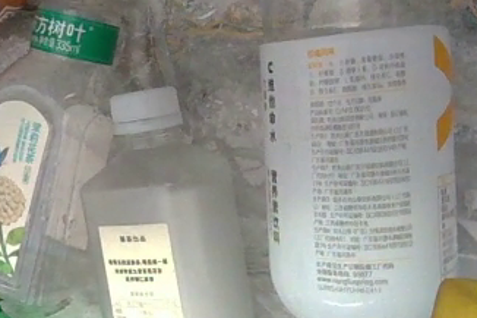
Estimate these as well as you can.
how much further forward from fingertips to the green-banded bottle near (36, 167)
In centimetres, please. 14.1 centimetres
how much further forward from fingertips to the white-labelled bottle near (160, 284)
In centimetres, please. 10.4 centimetres
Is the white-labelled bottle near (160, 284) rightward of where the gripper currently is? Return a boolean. False
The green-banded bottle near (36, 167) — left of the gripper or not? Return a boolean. True
